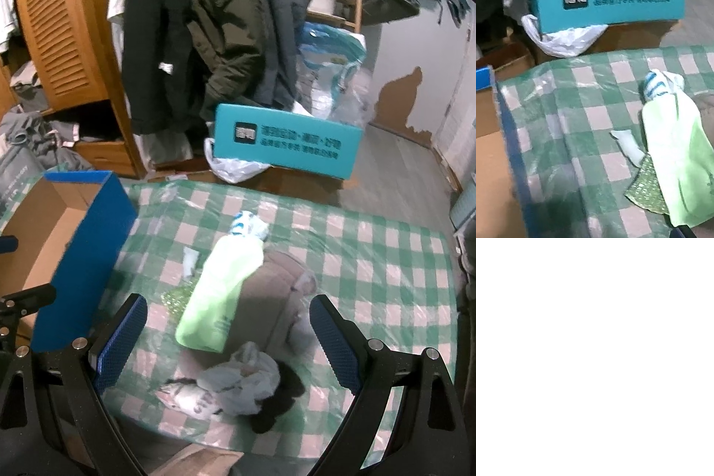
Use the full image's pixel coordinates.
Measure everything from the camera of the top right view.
The photo places the spot at (x=478, y=80) at a depth of 0.240 meters.
From the viewpoint of this photo, the green-checked tablecloth located at (x=571, y=131) is 0.309 meters away.
The Euclidean distance from the green-checked tablecloth located at (x=571, y=131) to the spot at (x=643, y=85) measures 0.137 meters.
